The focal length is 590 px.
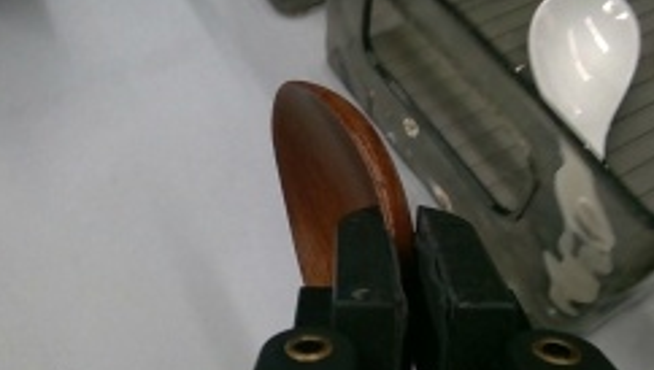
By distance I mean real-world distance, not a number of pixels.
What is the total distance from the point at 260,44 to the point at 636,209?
17.7cm

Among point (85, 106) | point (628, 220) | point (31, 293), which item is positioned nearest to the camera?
point (628, 220)

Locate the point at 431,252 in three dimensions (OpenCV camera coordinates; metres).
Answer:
(0.016, 0.010, 0.088)

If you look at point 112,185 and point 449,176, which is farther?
point 112,185

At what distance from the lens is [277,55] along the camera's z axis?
0.830 feet

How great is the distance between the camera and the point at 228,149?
22.5cm

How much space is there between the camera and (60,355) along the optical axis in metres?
0.181

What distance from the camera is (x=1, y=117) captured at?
9.31 inches

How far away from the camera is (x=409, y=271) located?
0.093 m

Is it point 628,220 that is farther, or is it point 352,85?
point 352,85

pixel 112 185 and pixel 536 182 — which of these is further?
pixel 112 185

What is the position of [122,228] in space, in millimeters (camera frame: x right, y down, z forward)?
(-71, 15, 207)

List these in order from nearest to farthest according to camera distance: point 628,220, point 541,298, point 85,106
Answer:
point 628,220 < point 541,298 < point 85,106

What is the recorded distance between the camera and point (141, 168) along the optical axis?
0.221 metres

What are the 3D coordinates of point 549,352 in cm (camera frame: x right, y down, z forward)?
(2.7, 2.0, 6.9)

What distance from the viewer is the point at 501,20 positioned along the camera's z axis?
26.4 cm

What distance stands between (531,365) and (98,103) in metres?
0.216

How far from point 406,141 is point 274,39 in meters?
0.086

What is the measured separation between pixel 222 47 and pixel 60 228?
0.102 m

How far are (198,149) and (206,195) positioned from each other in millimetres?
21

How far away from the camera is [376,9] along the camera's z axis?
0.188 m

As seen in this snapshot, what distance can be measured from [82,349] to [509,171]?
0.159m

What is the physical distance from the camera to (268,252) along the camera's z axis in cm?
20.0
